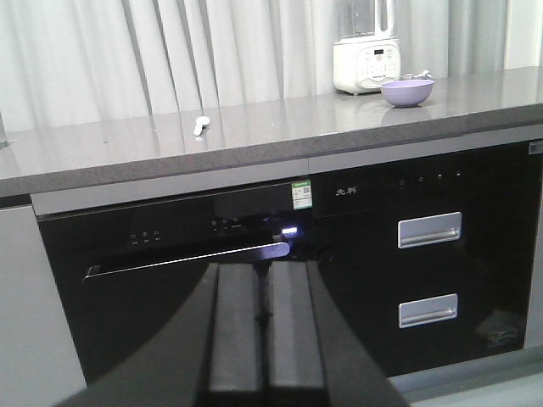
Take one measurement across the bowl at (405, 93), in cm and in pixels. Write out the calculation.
Actual size ≈ 11.6 cm
Opposite edges: (382, 93), (429, 93)
Size in the image = 429 - 382 = 47 px
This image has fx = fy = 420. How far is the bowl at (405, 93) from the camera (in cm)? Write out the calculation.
Distance = focal length × actual size / size in the image = 420 × 11.6 / 47 = 103.7 cm
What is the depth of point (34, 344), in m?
0.97
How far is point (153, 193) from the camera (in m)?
0.92
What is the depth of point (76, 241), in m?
0.92
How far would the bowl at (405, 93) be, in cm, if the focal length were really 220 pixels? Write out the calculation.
Distance = focal length × actual size / size in the image = 220 × 11.6 / 47 = 54.3 cm
